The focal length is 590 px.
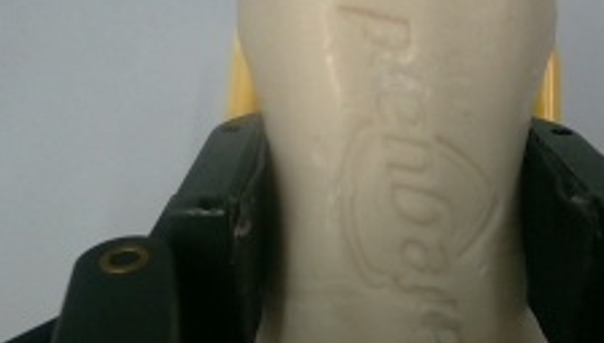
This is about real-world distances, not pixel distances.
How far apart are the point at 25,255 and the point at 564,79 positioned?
191 millimetres

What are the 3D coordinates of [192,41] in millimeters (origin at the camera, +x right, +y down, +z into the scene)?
(-37, -45, 202)

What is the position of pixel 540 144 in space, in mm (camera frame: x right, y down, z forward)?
(34, -4, 82)

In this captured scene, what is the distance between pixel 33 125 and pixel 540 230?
0.171 metres

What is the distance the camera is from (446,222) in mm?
72

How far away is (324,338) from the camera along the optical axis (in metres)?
0.074

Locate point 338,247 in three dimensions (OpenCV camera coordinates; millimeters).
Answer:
(5, 9, 73)

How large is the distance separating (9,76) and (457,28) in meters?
0.173

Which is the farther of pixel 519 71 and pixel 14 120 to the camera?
pixel 14 120

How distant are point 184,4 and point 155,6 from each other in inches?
0.40

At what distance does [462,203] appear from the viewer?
0.237ft

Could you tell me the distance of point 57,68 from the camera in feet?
0.652

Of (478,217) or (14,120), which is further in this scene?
(14,120)

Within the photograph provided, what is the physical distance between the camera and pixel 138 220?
193 millimetres

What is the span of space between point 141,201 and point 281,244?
12.5 cm

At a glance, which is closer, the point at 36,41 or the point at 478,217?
the point at 478,217

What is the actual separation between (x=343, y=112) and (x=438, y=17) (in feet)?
0.054

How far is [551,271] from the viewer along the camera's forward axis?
0.072 m

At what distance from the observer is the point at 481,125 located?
7.3cm

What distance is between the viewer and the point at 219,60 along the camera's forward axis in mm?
201

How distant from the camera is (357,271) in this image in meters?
0.072
